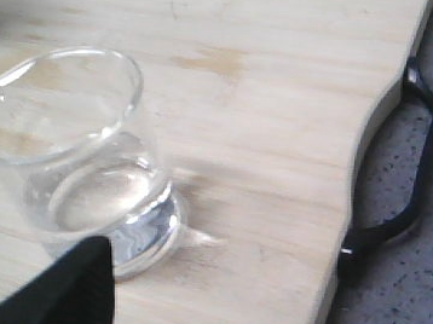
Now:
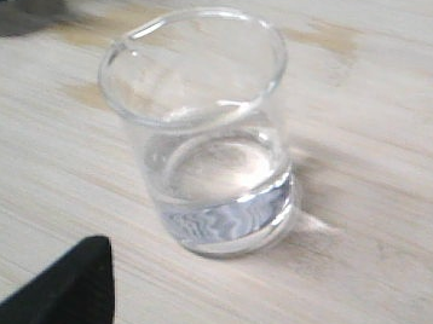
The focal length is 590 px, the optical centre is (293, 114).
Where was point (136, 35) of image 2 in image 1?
[1, 81]
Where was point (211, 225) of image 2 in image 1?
hidden
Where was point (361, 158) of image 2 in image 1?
[244, 171]
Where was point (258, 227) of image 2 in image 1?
[144, 248]
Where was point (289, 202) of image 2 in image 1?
[176, 220]
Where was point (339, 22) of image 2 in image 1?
[225, 46]
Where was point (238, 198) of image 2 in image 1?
[122, 223]
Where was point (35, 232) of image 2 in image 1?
out of view
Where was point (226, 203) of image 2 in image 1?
[111, 229]
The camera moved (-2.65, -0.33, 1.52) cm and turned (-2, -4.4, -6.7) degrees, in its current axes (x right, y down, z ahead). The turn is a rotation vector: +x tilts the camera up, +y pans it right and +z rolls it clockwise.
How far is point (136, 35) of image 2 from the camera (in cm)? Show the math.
In image 1: (1, 81)
Lens distortion: small
Without the rotation = (1, 81) rotated by (2, 4.4, 6.7) degrees = (61, 32)
Shift in x = 61 - 136 = -75 px
Pixels from centre = 61 - 293 = -232 px
Depth = (focal length · move right - pixels from centre · move ahead) / shift = (590 · (-2.65) - (-232) · 1.52) / (-75) = (-1563.5 - (-352.64)) / (-75) = -1210.86 / (-75) = 16.1 cm
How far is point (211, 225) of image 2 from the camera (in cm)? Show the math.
In image 1: hidden, so can't triangulate
Depth by eye ≈ 17.7 cm
